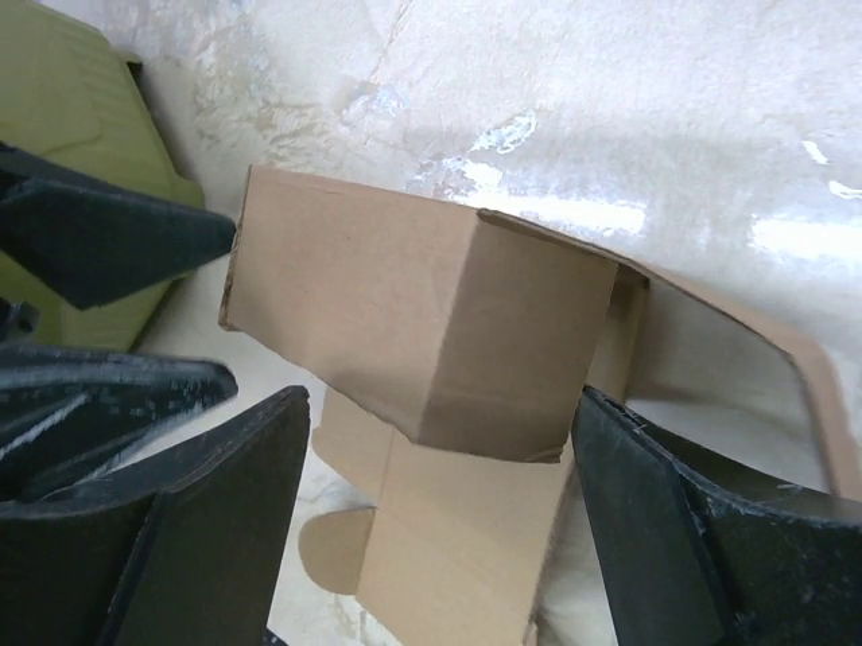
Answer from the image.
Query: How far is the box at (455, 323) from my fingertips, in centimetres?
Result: Looks like 3.5 cm.
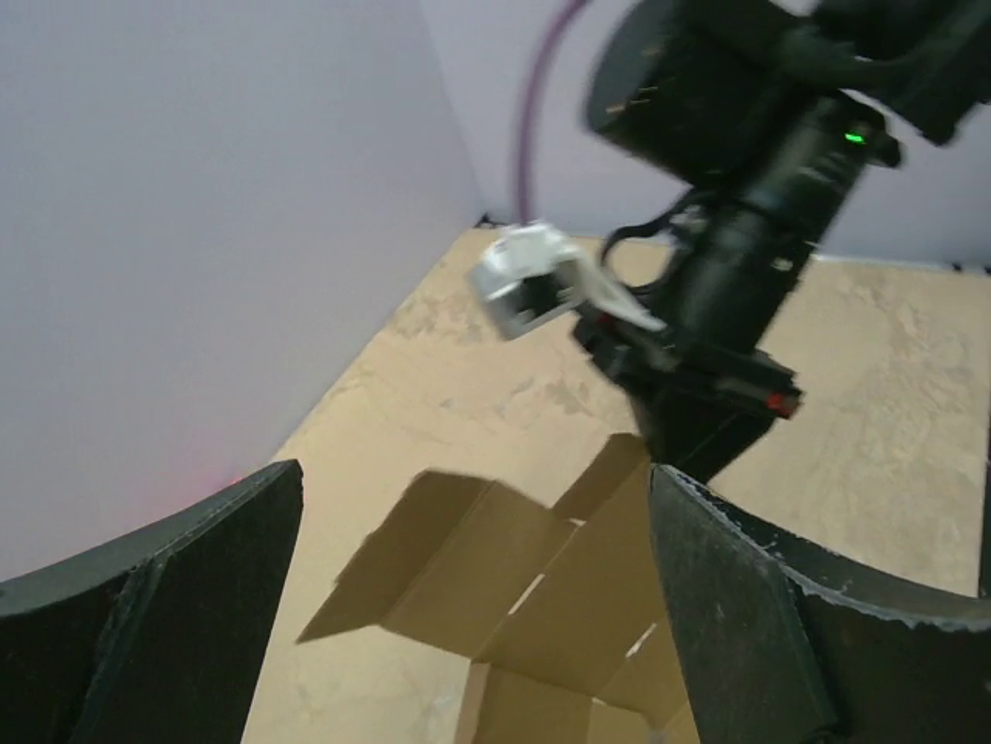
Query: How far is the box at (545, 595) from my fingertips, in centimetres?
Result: Looks like 21.0 cm.
